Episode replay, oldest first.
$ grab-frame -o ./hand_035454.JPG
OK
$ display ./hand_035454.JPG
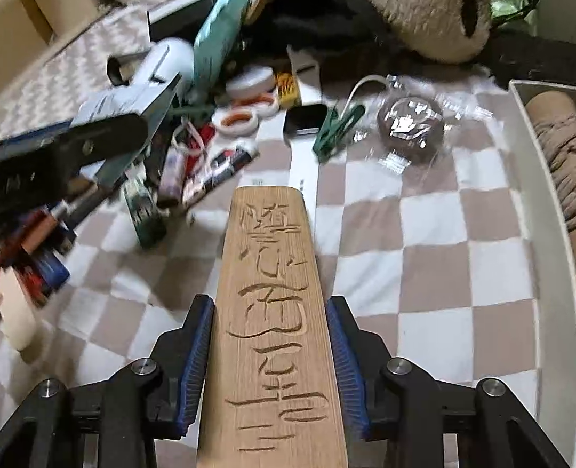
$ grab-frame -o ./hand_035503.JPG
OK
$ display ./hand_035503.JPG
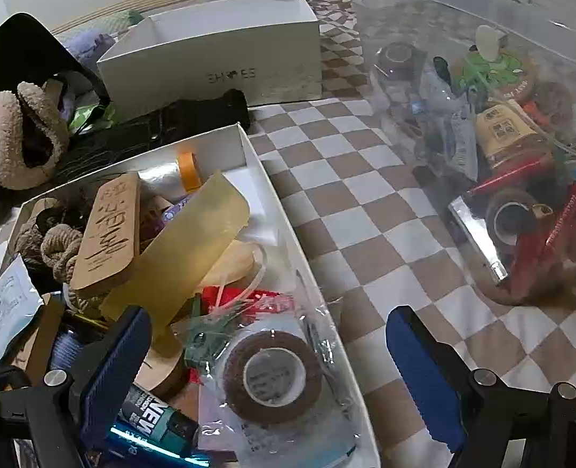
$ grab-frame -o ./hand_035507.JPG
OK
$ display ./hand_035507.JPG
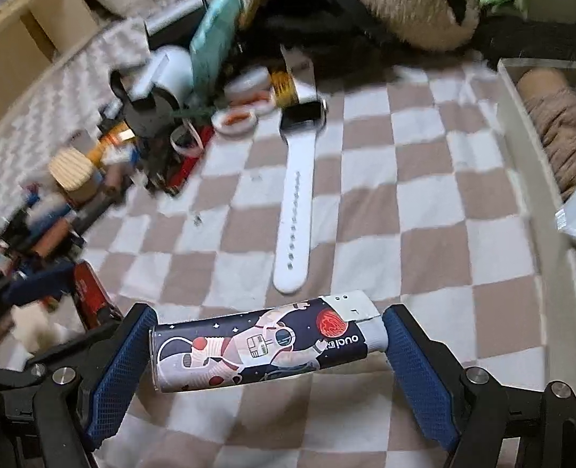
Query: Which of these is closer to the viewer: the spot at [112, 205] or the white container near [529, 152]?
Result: white container near [529, 152]
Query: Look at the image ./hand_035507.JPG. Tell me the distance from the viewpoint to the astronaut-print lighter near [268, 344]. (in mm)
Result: 102
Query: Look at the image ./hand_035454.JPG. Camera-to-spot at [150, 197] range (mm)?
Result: 253
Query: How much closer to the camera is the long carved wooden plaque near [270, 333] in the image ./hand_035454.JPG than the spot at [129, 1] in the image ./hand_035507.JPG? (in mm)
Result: 681
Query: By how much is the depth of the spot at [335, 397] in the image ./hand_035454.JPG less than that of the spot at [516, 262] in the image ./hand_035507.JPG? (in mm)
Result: 53
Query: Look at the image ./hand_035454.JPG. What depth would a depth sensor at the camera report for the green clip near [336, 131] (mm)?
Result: 223
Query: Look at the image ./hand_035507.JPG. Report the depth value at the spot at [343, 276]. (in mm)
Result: 173
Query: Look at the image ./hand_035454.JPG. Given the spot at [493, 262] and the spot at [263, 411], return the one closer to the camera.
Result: spot at [263, 411]
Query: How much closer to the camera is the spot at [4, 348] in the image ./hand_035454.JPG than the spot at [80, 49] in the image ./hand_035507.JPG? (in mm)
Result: 574
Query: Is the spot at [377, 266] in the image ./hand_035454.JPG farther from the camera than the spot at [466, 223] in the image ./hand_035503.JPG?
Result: No
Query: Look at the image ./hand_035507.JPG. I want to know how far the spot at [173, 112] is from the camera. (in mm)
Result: 288
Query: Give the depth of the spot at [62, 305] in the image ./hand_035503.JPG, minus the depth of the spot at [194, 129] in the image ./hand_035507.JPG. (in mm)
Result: -114
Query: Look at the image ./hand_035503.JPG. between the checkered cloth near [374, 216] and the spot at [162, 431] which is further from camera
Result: checkered cloth near [374, 216]
